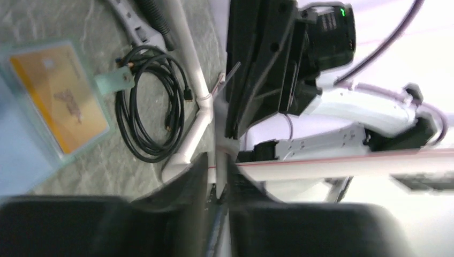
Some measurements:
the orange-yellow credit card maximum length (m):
0.087
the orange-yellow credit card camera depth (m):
0.189
